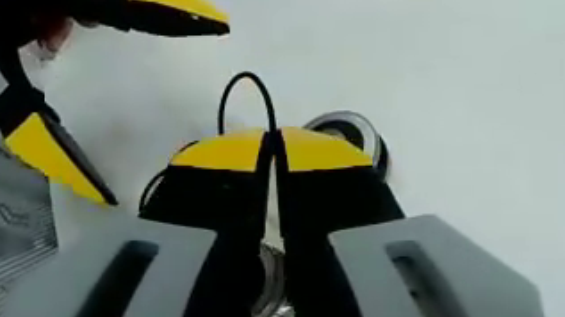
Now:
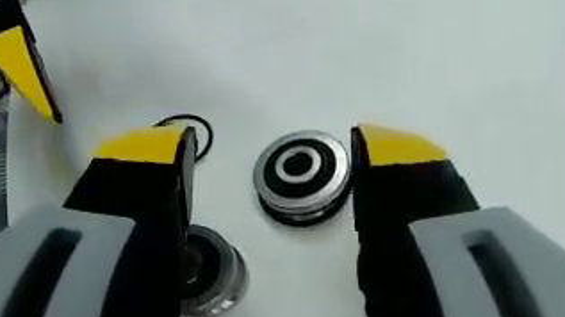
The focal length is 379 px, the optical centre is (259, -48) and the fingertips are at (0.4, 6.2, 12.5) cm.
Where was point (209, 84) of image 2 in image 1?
[234, 95]
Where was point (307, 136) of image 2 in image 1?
[334, 116]
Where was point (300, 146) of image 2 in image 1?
[326, 129]
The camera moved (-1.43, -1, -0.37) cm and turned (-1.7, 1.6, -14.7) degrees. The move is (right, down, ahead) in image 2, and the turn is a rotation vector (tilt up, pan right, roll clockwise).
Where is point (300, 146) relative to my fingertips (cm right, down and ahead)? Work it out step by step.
Same point in image 1: (326, 129)
Lens distortion: too large to triangulate
Estimated depth ≈ 15.0 cm
Right of the camera ≈ 1.8 cm
Down from the camera ≈ 8.5 cm
Offset = (right, down, depth) - fingertips = (1.8, 8.5, 15.0) - (0.4, 6.2, 12.5) = (1.4, 2.3, 2.5) cm
Between the fingers? no
